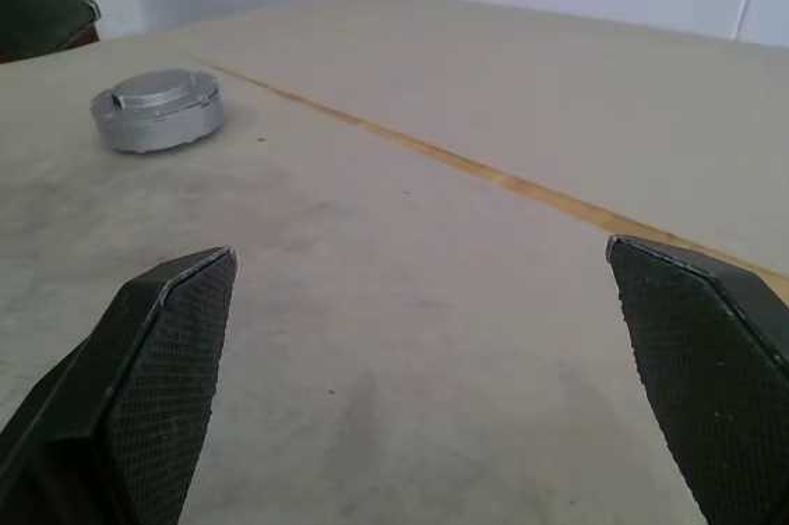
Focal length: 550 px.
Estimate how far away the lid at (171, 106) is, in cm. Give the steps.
Physical size ~ 8.0 cm
Edge pixels: (98, 127), (220, 93)
Size in pixels = sqrt((220 - 98)**2 + (127 - 93)**2) = 127 px
Depth = focal length * physical size / size in pixels = 550 * 8.0 / 127 = 34.6 cm
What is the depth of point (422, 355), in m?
0.19
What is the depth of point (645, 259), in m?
0.09
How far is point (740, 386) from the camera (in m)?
0.07
